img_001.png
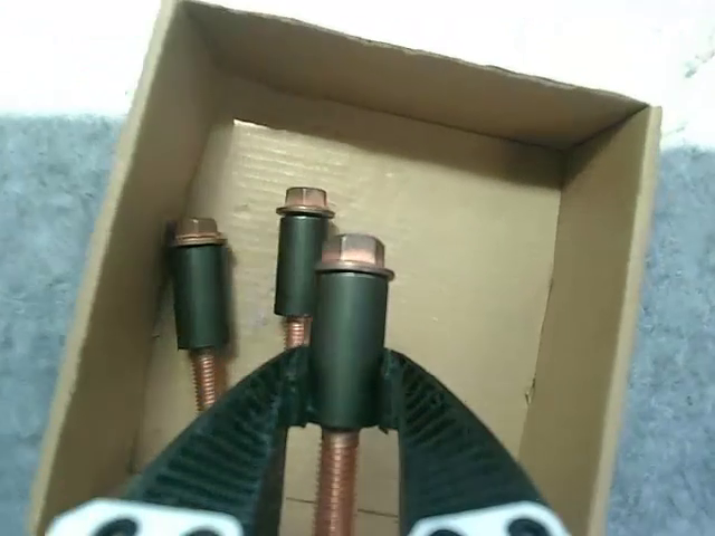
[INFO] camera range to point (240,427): 9.6 centimeters.
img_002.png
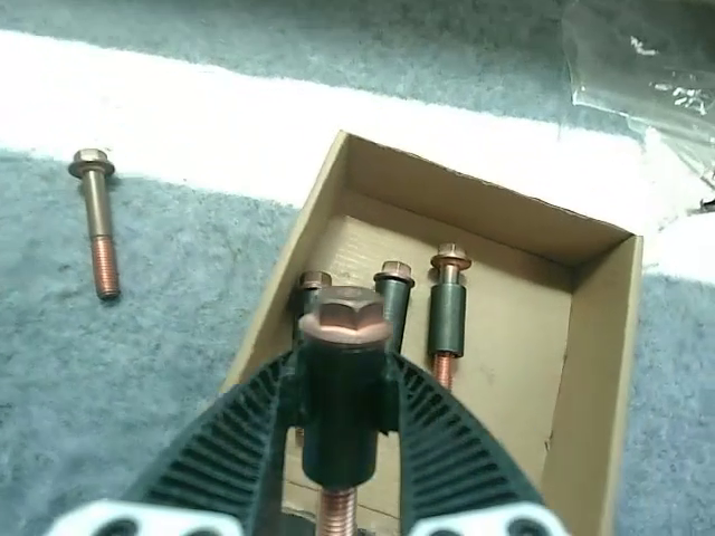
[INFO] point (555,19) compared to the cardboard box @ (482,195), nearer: The cardboard box @ (482,195).
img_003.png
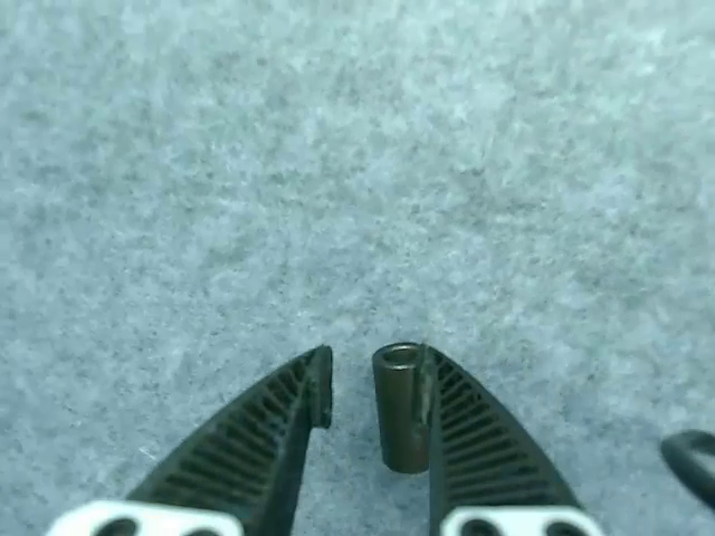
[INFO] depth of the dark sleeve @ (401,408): 13.8 centimeters.
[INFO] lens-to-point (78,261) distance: 16.3 centimeters.
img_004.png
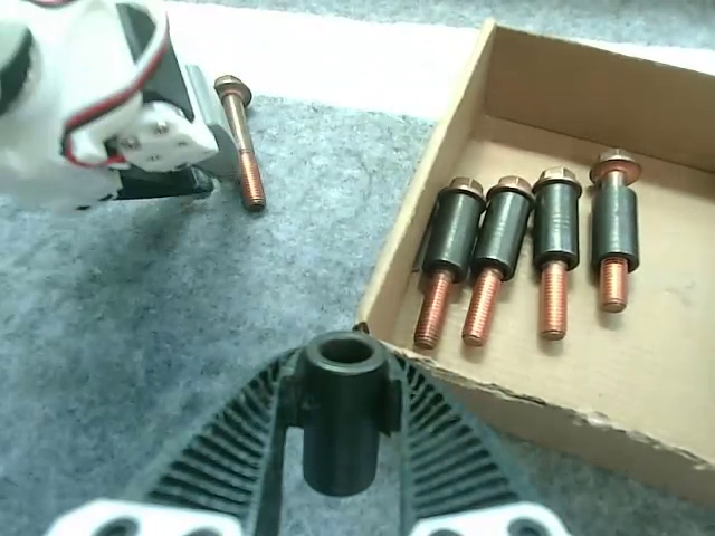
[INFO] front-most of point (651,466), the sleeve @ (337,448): The sleeve @ (337,448).
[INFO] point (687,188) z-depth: 23.1 centimeters.
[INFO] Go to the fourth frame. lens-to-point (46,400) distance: 18.5 centimeters.
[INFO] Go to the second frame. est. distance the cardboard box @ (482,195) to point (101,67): 22.1 centimeters.
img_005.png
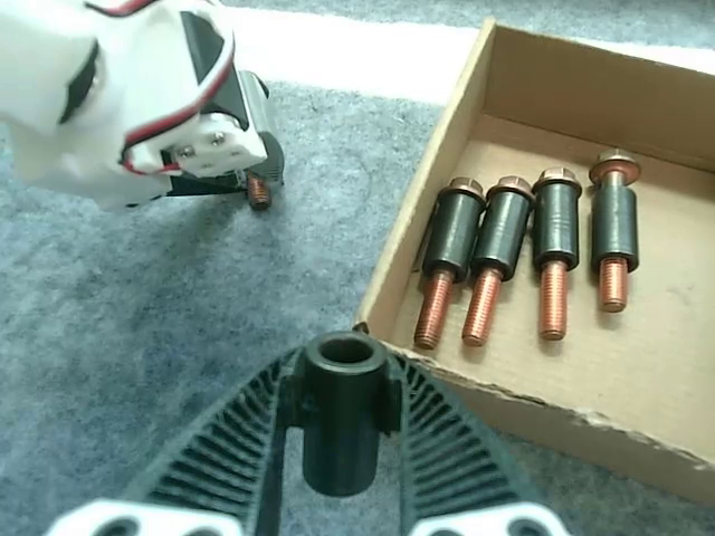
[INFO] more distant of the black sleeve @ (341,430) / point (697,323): Point (697,323).
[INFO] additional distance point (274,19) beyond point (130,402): 10.9 centimeters.
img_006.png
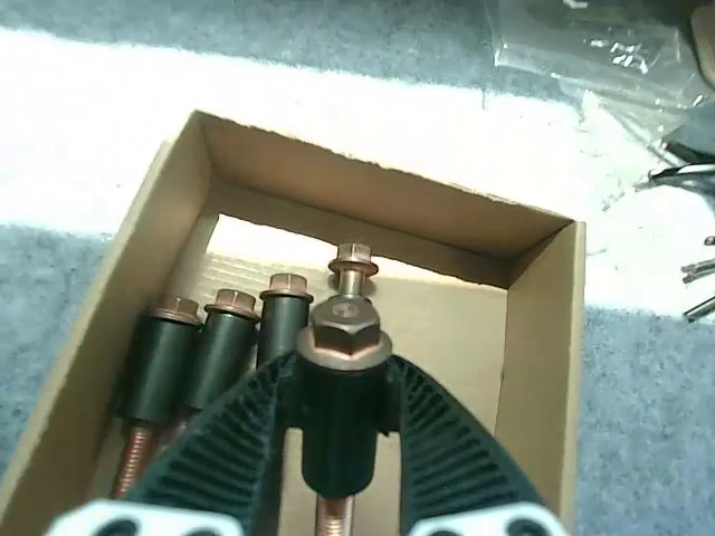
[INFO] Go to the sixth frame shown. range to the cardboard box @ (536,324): 19.4 centimeters.
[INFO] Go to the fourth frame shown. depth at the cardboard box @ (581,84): 22.2 centimeters.
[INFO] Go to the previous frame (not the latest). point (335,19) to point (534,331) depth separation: 9.7 centimeters.
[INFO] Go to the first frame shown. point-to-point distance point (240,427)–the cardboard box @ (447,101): 12.8 centimeters.
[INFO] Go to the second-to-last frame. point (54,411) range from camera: 18.2 centimeters.
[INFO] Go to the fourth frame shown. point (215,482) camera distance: 8.2 centimeters.
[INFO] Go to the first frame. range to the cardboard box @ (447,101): 17.4 centimeters.
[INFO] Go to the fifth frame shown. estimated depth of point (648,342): 19.5 centimeters.
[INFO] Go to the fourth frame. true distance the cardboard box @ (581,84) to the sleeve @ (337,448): 19.0 centimeters.
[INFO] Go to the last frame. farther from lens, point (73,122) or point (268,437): Point (73,122).
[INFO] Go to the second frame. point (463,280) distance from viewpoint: 26.5 centimeters.
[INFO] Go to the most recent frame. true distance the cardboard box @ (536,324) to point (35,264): 19.2 centimeters.
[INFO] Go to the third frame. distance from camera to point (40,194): 15.9 centimeters.
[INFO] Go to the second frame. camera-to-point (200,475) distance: 8.1 centimeters.
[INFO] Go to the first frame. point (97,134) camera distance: 18.7 centimeters.
